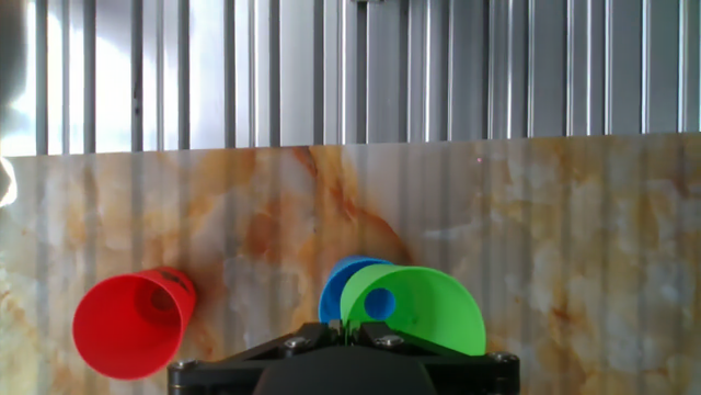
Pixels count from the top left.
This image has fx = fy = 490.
what is distance of the spot at (411, 167) to the camera
A. 0.27m B. 0.46m
B

what is distance of the spot at (633, 48) to the camera
A. 0.48m B. 0.12m C. 0.24m D. 0.97m
A

what is distance of the spot at (240, 178) to the camera
A. 0.45m B. 0.26m
A

what is distance of the spot at (181, 309) to the camera
A. 0.63m B. 0.36m
B

what is distance of the spot at (220, 292) to the camera
A. 0.44m B. 1.00m C. 0.67m
A

what is distance of the spot at (291, 35) to the camera
A. 0.11m B. 0.22m C. 0.06m D. 0.45m
D

